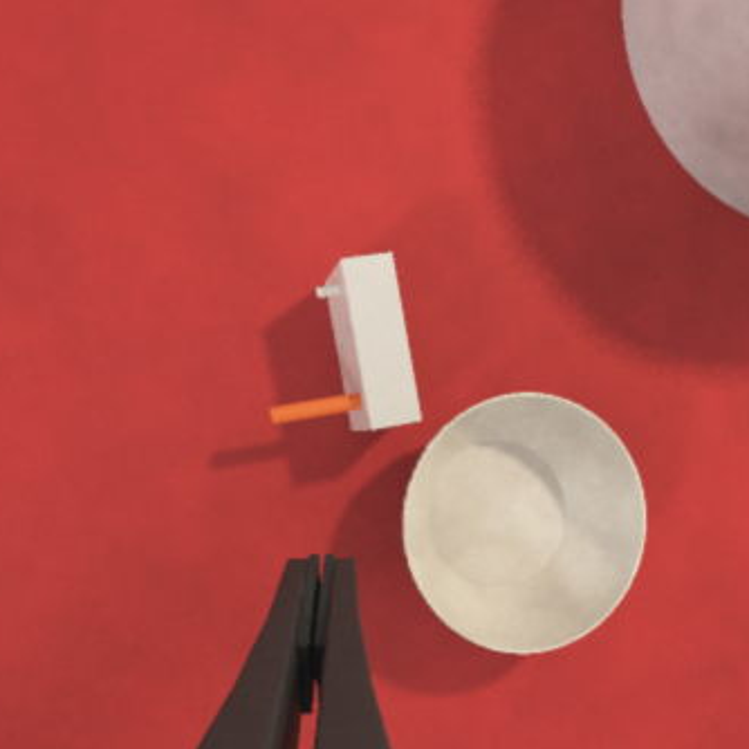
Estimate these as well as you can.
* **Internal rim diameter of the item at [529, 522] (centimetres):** 11.4 centimetres
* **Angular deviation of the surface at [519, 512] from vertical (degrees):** 90°
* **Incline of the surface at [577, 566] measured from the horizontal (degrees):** 53°
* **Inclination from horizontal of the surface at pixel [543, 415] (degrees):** 62°
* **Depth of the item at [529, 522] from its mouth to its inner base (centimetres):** 3.7 centimetres
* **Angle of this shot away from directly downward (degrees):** 13°
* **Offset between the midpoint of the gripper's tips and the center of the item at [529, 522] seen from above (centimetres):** 11.8 centimetres
